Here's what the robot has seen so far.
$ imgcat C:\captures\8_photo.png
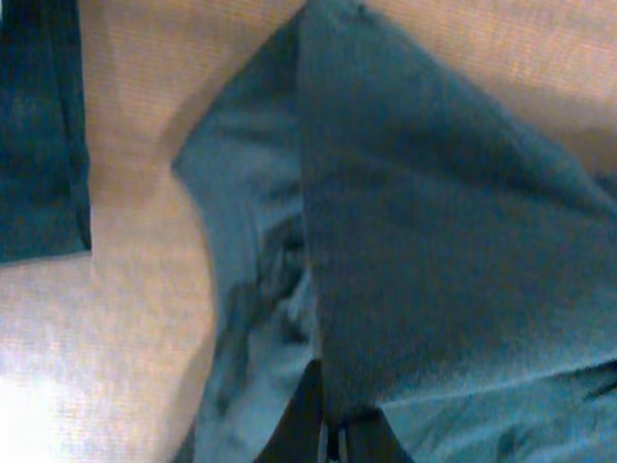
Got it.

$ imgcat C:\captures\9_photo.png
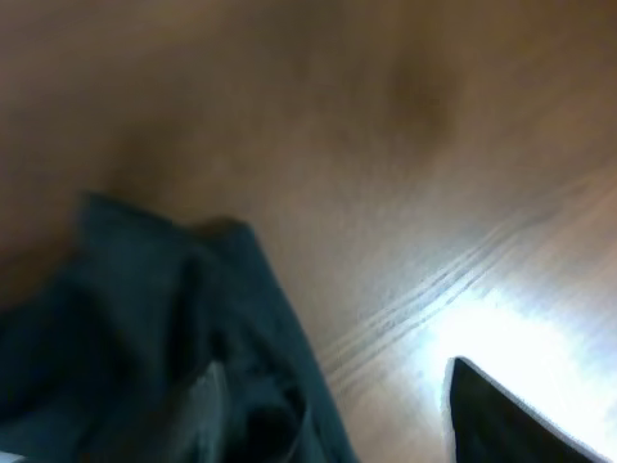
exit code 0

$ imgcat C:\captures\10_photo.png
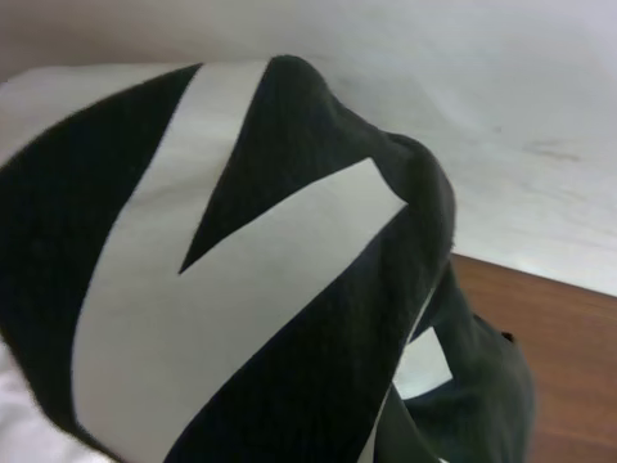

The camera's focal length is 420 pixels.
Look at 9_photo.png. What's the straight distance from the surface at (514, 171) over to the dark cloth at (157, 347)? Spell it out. thirty-one centimetres
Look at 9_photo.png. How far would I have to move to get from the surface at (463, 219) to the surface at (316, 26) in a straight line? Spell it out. nineteen centimetres
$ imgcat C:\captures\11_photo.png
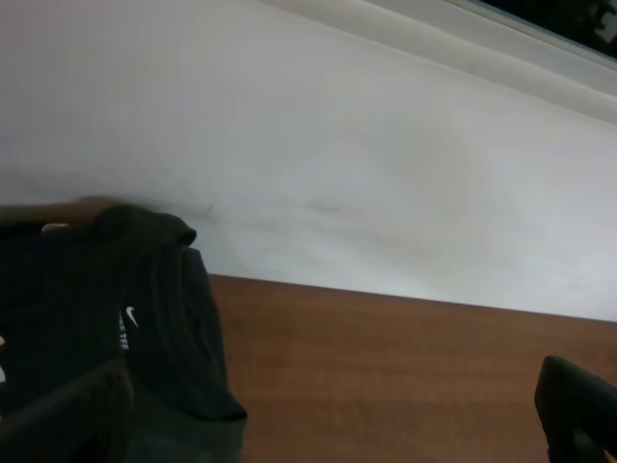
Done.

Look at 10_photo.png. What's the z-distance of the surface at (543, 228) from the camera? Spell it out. thirty-four centimetres
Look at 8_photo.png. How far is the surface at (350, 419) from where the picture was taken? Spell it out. seven centimetres
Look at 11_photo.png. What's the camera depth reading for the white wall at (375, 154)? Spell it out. thirty-eight centimetres
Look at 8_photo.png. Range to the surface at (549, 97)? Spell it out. twenty-four centimetres
